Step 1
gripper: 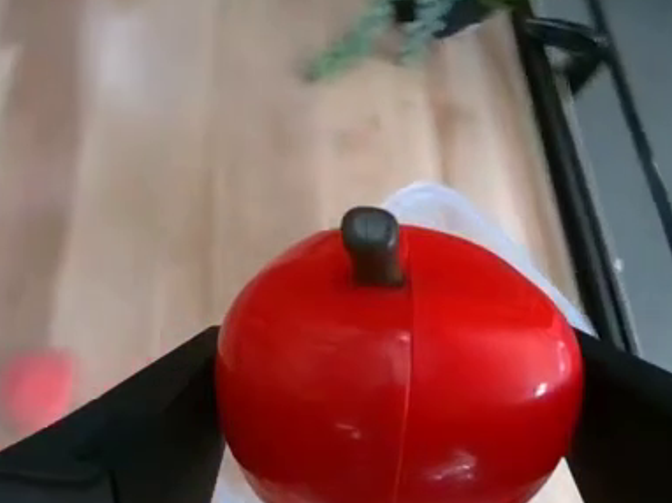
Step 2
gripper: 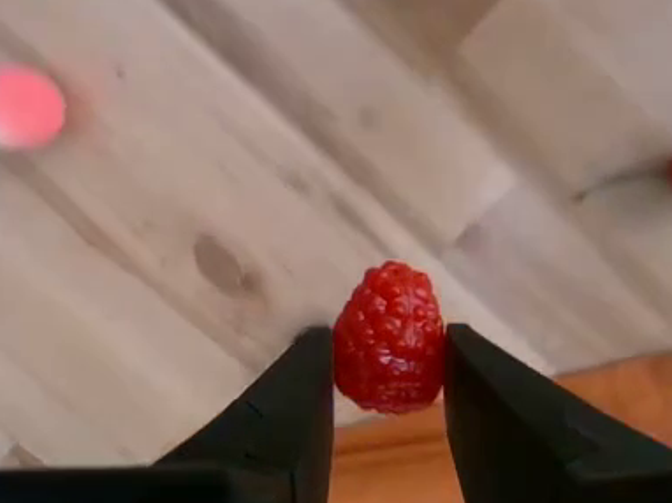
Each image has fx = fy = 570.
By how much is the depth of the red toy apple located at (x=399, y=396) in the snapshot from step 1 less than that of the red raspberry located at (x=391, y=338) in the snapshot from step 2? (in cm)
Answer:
2.4 cm
